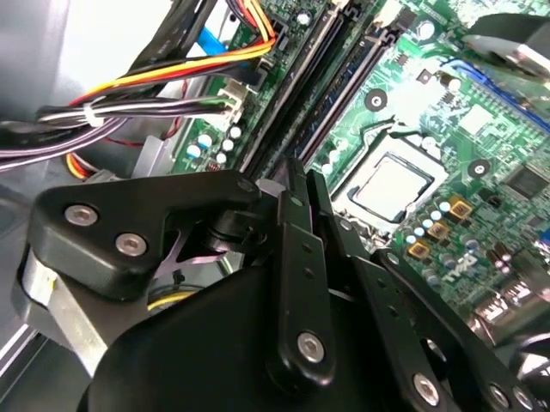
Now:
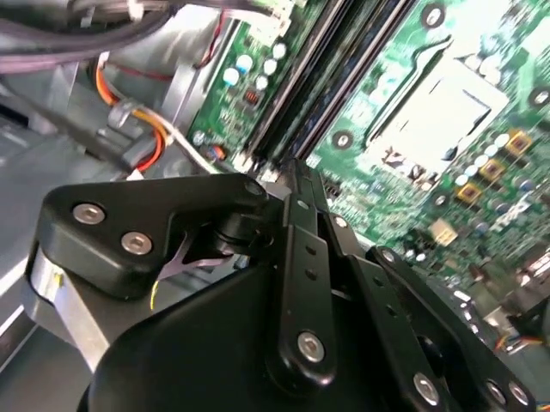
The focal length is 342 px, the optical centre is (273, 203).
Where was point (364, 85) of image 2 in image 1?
[318, 157]
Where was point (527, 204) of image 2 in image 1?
[474, 258]
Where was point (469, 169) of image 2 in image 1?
[417, 230]
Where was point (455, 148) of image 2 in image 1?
[404, 211]
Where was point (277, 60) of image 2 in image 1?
[234, 139]
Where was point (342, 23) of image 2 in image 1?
[293, 106]
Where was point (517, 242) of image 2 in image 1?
[469, 290]
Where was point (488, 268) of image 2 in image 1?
hidden
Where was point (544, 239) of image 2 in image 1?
[493, 288]
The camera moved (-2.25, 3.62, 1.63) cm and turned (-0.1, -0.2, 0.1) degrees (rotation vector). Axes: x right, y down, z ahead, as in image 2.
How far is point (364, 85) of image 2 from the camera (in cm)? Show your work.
Match in image 1: (318, 157)
Lens distortion: small
With the camera's turn undone = (318, 157) rotated by (0.1, 0.2, -0.1) degrees = (319, 156)
Disparity in y = 156 - 85 = 71 px
Pixels from centre = 156 - 203 = -47 px
Depth = (focal length * move down - pixels from centre * move ahead) / disparity = (342 * 3.62 - (-47) * 1.63) / 71 = (1238.04 - (-76.61)) / 71 = 1314.65 / 71 = 18.5 cm
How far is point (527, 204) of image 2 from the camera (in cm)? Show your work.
Match in image 1: (474, 258)
Lens distortion: small
With the camera's turn undone = (474, 258) rotated by (0.1, 0.2, -0.1) degrees = (476, 257)
Disparity in y = 257 - 204 = 53 px
Pixels from centre = 257 - 203 = 54 px
Depth = (focal length * move down - pixels from centre * move ahead) / disparity = (342 * 3.62 - 54 * 1.63) / 53 = (1238.04 - 88.02) / 53 = 1150.02 / 53 = 21.7 cm
